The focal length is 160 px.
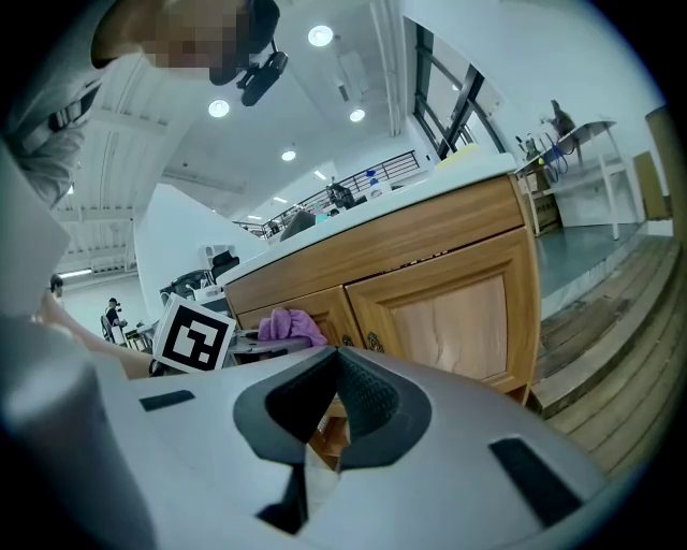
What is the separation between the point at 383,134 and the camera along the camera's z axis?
5.065 m

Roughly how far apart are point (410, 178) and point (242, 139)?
18.532 feet

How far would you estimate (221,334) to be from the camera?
0.439 ft

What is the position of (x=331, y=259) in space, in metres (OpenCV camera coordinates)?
(-0.015, -0.016, 0.241)

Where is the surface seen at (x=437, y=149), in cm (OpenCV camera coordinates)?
(288.1, -360.5, 375.4)

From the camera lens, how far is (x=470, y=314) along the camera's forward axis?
7.61 inches

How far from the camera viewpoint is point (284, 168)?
533.7cm

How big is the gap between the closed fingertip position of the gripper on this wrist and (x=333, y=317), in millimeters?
149

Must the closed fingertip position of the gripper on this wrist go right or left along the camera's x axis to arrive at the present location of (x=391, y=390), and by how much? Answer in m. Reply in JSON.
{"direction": "right", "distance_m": 0.029}

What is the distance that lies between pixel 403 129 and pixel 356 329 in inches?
283.98

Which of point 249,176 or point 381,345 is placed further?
point 249,176

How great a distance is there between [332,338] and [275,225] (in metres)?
6.984

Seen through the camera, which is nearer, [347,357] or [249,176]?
[347,357]

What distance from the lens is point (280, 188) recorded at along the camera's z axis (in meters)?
5.982

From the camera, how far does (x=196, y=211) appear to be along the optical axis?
3133mm

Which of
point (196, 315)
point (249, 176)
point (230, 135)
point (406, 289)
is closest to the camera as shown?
point (196, 315)

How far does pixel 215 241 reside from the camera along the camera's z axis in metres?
3.494

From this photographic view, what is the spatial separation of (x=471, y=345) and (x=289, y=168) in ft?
22.705

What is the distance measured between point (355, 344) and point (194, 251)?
4205 mm

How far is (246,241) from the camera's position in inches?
184.09

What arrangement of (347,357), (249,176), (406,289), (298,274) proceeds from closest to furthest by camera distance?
(347,357)
(406,289)
(298,274)
(249,176)

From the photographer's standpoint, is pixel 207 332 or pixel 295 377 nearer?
pixel 295 377

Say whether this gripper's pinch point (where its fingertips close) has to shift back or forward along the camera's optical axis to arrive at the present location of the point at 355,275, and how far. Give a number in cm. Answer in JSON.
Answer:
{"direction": "forward", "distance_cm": 12.6}

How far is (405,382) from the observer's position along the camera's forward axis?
6.1cm

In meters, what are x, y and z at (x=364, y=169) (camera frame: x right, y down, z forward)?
(0.877, -3.802, 5.478)

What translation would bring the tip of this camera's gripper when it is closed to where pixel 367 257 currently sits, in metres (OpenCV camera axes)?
(0.044, -0.071, 0.117)

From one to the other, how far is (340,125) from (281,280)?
641.1 centimetres
